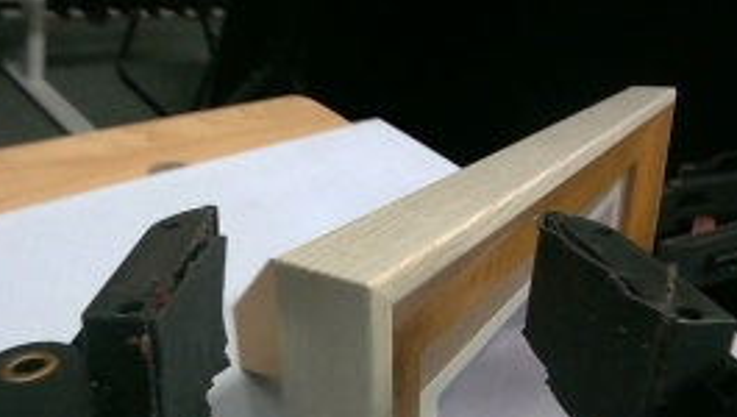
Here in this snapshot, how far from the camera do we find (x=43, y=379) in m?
0.063

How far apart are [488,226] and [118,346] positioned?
67mm

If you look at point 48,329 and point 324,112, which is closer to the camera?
point 48,329

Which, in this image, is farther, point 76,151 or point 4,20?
point 4,20

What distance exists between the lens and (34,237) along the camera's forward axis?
0.338 m

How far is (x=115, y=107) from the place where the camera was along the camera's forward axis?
5.920 feet

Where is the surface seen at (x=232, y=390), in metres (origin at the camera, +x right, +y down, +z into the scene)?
(-0.069, 0.092, 0.296)

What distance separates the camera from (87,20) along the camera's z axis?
228.6 centimetres

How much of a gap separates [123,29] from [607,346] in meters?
2.573

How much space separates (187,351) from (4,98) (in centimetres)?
188.1

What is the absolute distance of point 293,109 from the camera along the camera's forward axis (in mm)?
655

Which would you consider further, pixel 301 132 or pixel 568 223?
pixel 301 132

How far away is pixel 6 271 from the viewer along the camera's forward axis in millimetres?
310

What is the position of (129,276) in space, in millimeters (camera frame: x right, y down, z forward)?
(-32, 9, 79)

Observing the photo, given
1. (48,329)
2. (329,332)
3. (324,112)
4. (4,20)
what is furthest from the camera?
(4,20)

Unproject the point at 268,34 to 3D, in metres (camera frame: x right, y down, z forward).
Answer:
(-0.264, -0.453, 1.584)

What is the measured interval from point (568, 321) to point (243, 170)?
40.9 cm

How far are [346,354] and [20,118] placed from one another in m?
1.797

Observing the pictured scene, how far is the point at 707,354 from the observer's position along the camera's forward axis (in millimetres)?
73

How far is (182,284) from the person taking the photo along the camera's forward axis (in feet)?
0.258

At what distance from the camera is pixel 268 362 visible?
0.983 ft

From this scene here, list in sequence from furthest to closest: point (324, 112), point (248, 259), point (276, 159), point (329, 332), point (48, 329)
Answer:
point (324, 112), point (276, 159), point (248, 259), point (48, 329), point (329, 332)

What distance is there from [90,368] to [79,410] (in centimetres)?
1.1
